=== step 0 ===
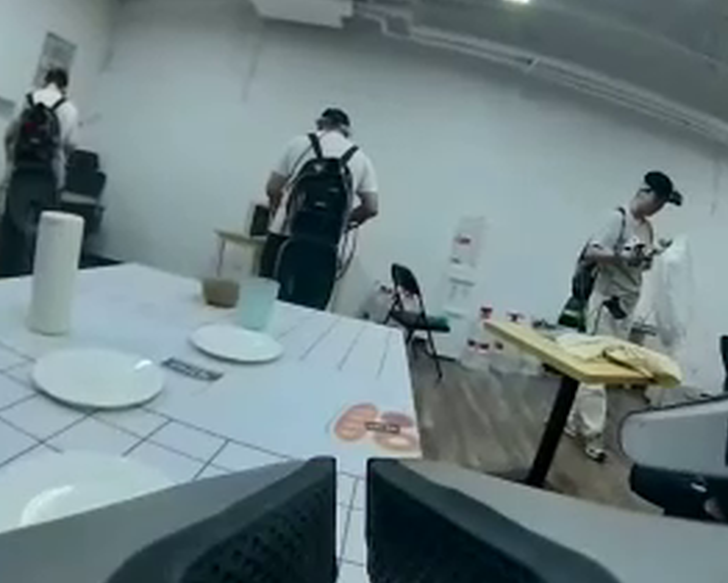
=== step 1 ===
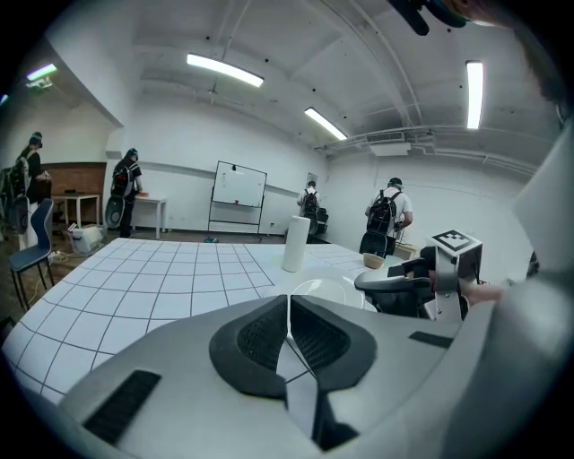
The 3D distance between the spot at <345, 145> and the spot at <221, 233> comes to 13.7 feet.
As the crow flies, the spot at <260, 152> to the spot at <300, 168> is 4.5 feet.
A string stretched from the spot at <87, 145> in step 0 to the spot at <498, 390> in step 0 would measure 16.0 feet.
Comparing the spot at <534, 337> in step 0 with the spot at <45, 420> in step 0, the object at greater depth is the spot at <534, 337> in step 0.
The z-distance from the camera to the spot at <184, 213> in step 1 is 8.8 feet.
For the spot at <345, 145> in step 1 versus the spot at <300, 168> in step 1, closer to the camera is the spot at <345, 145> in step 1.
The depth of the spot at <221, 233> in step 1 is 10.6 feet.
